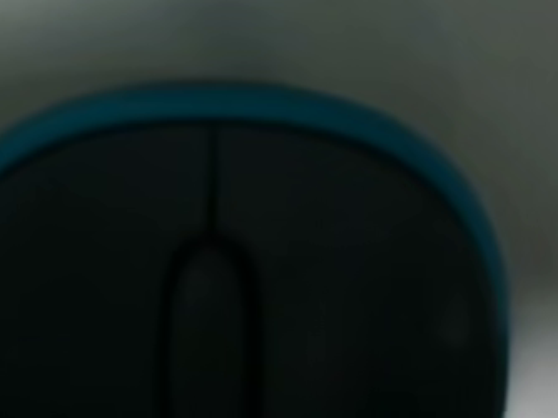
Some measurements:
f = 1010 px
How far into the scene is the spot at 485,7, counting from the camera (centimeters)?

10.9 cm

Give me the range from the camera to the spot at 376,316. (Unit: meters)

0.102 m

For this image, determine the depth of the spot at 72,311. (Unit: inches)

3.9 in

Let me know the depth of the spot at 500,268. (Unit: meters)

0.119 m

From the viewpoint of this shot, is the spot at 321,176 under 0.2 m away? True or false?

true

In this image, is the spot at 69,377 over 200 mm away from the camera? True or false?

false

